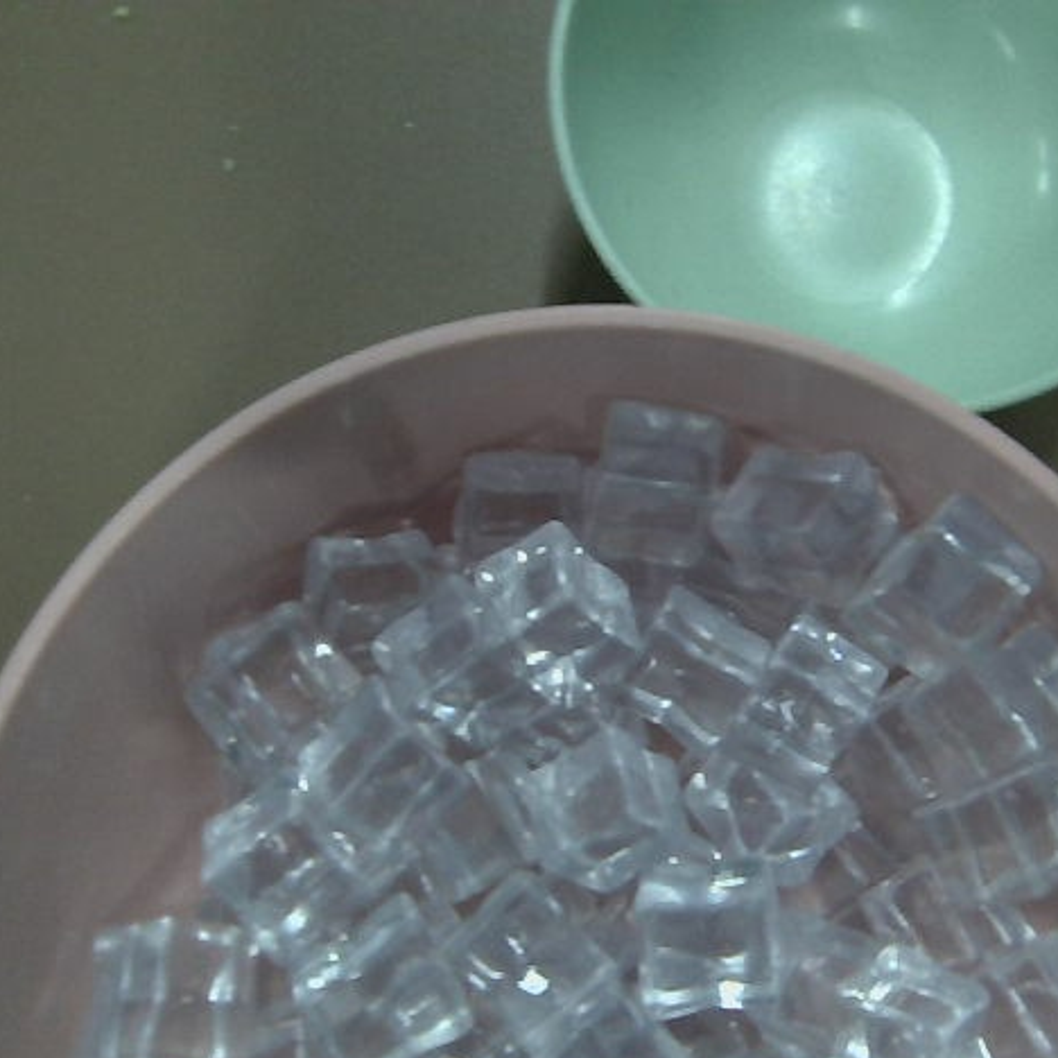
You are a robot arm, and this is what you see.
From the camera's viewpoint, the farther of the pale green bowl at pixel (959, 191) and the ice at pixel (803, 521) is the pale green bowl.
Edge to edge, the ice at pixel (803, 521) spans 29mm.
